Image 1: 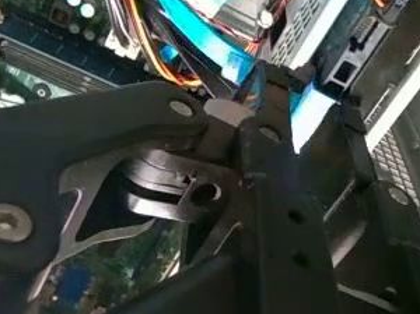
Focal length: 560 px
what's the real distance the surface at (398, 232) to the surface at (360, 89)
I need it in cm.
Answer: 10.0
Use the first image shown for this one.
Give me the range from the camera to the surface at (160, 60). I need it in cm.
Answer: 29.8
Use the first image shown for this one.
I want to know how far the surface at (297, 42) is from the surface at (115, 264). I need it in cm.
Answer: 29.0
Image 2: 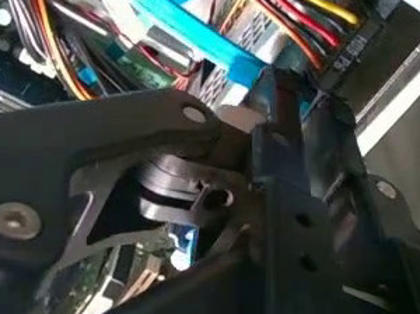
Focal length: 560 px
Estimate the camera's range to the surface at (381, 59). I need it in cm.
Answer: 14.8
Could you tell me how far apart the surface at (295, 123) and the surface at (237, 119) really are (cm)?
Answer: 1.4
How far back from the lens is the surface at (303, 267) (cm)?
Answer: 8.0
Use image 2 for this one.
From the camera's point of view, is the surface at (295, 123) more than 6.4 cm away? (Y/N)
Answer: Y
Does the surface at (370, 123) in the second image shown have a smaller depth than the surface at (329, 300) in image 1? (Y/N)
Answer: N
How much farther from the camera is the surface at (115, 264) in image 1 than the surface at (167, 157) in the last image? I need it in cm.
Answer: 34.2
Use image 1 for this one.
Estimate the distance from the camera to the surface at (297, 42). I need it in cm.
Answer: 20.8
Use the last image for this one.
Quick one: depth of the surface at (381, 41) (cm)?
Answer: 14.5
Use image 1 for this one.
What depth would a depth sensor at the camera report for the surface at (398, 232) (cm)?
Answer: 10.6
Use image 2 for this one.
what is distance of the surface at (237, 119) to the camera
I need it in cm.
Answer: 12.1
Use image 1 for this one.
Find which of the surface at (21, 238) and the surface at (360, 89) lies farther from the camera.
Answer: surface at (360, 89)
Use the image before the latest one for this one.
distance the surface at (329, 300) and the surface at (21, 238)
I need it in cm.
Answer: 4.1
